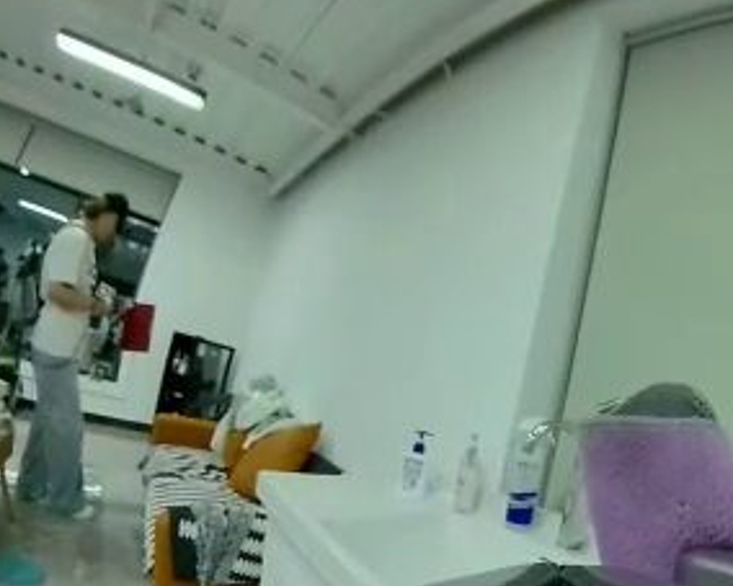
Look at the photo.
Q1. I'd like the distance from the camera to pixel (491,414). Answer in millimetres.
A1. ~952 mm

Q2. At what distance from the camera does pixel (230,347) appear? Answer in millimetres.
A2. ~4120 mm

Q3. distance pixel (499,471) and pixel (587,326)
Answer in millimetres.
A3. ~478 mm

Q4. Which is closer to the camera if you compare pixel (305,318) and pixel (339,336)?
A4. pixel (339,336)

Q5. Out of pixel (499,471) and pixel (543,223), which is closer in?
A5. pixel (499,471)

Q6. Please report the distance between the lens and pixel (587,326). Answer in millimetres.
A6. ~965 mm

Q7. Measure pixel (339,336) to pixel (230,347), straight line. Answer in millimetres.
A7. ~2494 mm

